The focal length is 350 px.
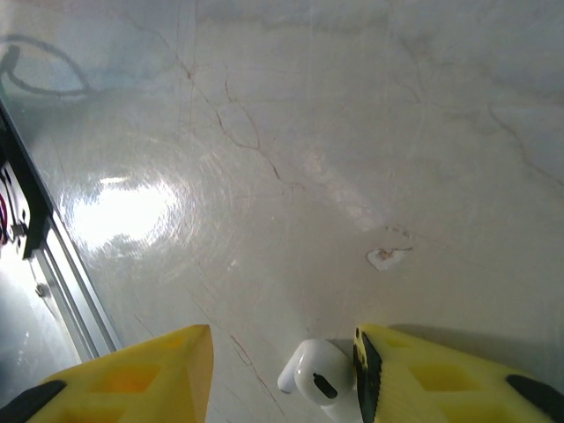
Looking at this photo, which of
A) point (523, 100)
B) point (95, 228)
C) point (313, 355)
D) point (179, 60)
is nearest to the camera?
point (523, 100)

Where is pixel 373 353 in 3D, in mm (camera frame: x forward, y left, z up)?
(75, -21, -31)

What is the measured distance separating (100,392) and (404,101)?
83mm

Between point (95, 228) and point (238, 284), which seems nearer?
point (238, 284)

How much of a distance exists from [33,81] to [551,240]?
267 millimetres

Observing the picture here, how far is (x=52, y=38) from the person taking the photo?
18.5cm

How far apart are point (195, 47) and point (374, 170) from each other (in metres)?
0.07

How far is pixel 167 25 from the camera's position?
0.12 meters

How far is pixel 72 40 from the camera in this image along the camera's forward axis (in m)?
0.17

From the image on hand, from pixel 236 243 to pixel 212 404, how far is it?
3.08 inches

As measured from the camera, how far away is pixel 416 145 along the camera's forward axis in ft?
0.25

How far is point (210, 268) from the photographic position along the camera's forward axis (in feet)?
0.43

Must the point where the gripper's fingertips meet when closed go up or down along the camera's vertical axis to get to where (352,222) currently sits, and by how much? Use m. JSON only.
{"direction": "up", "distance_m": 0.033}

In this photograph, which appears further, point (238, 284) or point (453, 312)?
point (238, 284)

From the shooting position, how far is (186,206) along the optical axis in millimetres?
134

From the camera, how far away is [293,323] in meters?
0.11

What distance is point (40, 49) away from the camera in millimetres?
198

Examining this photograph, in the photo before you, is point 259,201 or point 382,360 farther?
point 259,201

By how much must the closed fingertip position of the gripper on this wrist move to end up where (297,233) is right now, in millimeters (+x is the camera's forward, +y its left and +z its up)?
(9, -4, 29)

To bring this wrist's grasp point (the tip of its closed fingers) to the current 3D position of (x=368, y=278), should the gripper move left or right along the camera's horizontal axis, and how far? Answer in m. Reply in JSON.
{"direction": "right", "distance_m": 0.022}

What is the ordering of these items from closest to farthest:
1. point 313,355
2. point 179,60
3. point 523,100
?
point 523,100, point 313,355, point 179,60

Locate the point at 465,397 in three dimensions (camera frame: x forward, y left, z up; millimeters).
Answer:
(57, -31, -31)

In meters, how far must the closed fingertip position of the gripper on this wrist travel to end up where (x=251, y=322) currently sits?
0.03

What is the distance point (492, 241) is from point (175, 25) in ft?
0.38

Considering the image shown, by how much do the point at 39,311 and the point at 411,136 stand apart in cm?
33.6

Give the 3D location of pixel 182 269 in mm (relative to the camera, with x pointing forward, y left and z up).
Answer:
(143, 39, -23)

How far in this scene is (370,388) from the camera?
0.08 meters
